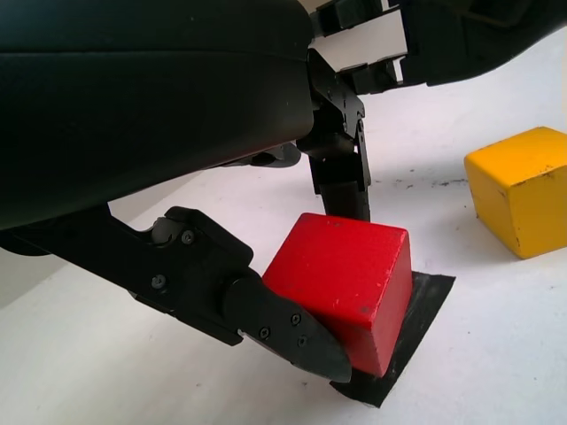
Quick one: depth of the spot at (437,401) (inches)? Just the number.
6.1

what depth is the spot at (563,274) at
(Unit: inches) Just the number.
7.1

the camera and the spot at (544,306) more than 12 inches apart? Answer yes or no.
No.

Under 4.1 inches from the camera, the spot at (545,312)? Answer yes or no.
No.

